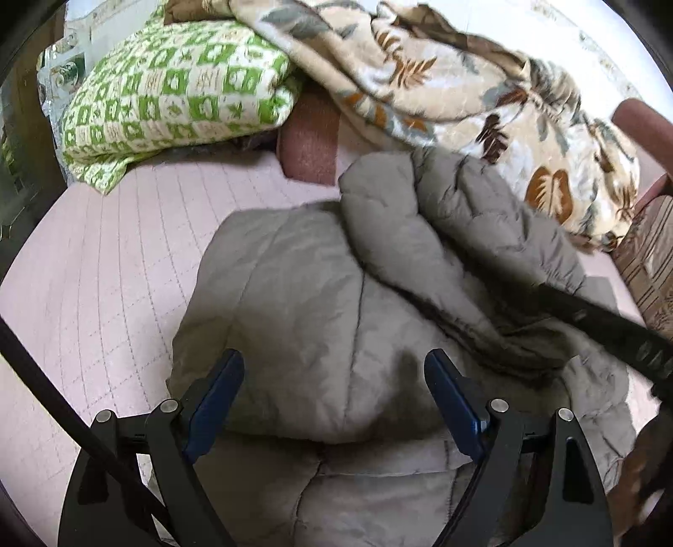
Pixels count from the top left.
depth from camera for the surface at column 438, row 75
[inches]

roughly 11.3 inches

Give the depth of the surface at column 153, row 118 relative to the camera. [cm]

roughly 23.5 centimeters

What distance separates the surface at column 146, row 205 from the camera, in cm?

roughly 28.2 centimeters

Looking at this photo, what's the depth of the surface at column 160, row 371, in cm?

roughly 16.6 centimeters

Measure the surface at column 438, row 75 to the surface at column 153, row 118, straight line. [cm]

roughly 42.4 centimeters

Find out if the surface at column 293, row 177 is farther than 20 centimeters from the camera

yep

